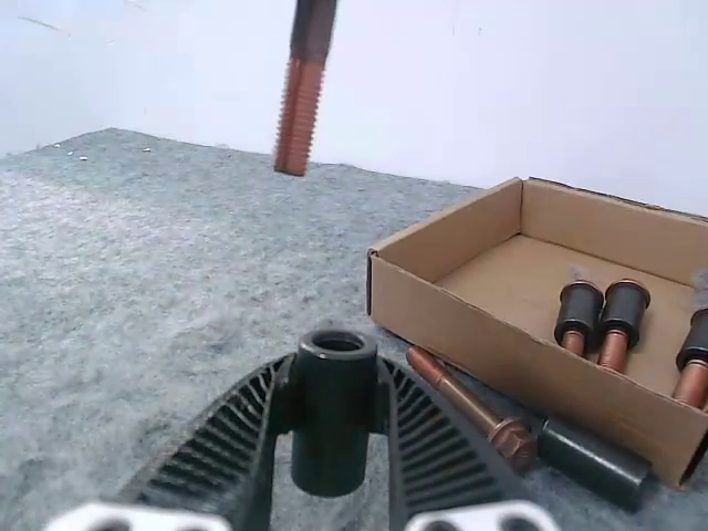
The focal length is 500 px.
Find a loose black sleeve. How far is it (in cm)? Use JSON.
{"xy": [592, 466], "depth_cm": 17.5}
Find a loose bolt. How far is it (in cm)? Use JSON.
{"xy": [470, 404], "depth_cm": 20.0}
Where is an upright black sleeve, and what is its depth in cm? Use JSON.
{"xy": [331, 415], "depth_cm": 11.3}
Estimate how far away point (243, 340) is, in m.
0.256
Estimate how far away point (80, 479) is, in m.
0.187
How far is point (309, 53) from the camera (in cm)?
10.8
